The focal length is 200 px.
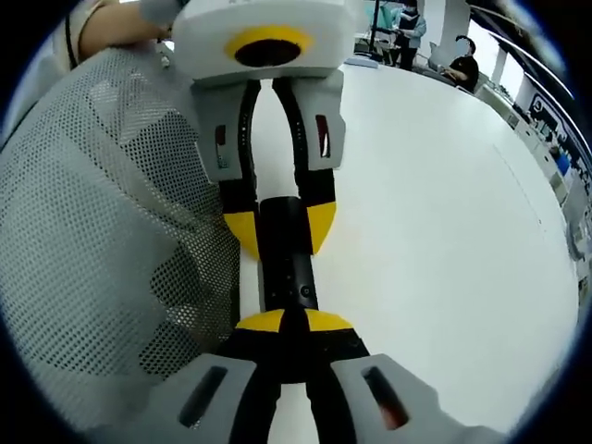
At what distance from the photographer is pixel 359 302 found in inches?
5.48

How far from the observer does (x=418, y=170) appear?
0.686 ft

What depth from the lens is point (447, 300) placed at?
13.0cm

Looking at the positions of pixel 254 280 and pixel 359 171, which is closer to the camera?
pixel 254 280

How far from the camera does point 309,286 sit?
14.1 cm

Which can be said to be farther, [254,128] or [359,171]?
[254,128]

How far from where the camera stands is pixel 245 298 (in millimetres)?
145

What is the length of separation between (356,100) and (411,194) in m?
0.232

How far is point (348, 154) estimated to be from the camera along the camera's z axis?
0.222 m

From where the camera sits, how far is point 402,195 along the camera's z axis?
18.9 centimetres

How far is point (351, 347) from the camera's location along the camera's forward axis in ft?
0.220

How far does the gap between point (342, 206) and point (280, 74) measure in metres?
0.132

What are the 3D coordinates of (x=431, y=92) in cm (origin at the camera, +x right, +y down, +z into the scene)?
(42.8, -40.5, 38.9)

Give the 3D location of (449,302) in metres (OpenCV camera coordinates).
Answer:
(0.146, 0.077, 0.128)

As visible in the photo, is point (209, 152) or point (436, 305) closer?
point (209, 152)

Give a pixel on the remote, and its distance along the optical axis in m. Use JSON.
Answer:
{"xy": [286, 269], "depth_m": 0.147}

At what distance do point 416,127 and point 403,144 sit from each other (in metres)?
0.084

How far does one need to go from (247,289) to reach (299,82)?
0.153 meters
